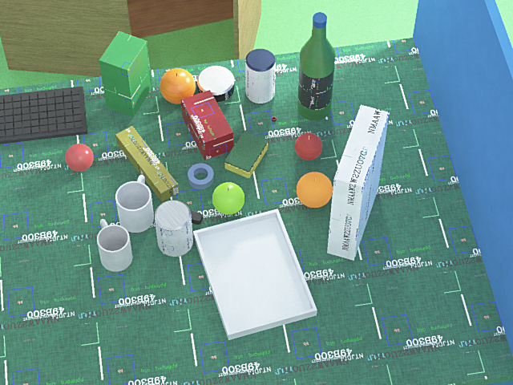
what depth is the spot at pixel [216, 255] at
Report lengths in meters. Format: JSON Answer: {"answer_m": 2.58}
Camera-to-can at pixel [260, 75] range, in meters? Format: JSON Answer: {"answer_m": 2.72}
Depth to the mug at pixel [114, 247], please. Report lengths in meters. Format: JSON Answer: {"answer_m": 2.59}
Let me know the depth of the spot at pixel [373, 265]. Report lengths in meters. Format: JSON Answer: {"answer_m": 2.57}
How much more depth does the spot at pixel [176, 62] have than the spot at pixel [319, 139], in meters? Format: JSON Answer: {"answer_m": 1.17}
